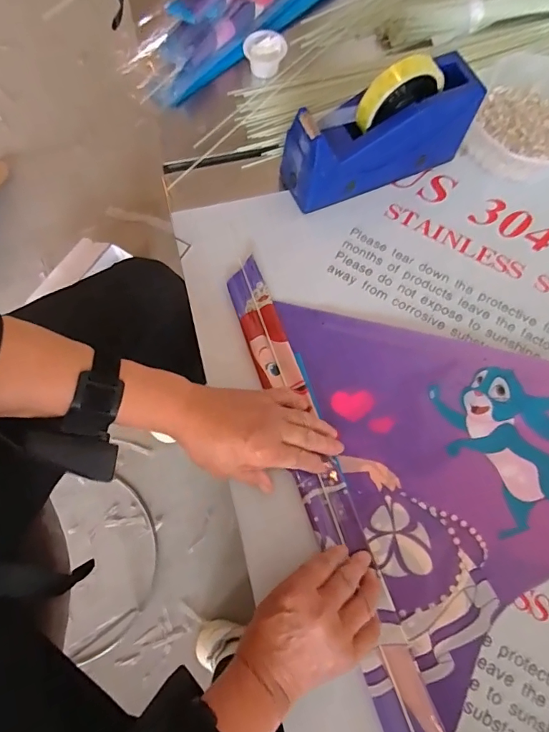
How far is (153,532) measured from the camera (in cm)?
82.7

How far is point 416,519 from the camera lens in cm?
43.8

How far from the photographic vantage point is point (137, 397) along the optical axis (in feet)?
1.166

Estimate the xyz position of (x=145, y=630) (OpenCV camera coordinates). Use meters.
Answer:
(-0.229, 0.468, 0.770)

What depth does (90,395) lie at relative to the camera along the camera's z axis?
0.336 meters

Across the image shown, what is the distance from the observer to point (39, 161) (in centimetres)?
102.0

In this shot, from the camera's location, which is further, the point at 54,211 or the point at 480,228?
the point at 54,211

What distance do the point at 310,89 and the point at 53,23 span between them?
0.946 m

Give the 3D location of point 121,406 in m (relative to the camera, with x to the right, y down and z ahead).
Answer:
(-0.122, 0.032, 0.349)

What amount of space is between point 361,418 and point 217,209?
0.972 ft

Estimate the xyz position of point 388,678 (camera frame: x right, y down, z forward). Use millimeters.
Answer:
(96, 269, 389)

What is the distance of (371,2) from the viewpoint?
2.168ft

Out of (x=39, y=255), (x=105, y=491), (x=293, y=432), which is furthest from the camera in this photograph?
(x=39, y=255)

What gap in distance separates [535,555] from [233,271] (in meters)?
0.409

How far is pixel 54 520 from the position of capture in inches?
17.68

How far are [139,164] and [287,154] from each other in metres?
0.664

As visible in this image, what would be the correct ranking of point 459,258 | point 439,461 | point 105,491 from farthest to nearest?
point 105,491 → point 459,258 → point 439,461

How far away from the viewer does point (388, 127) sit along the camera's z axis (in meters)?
0.485

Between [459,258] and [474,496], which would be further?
[459,258]

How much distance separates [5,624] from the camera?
0.364 meters

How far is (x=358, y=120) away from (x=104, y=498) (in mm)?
740

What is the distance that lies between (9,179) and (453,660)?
119.0 cm
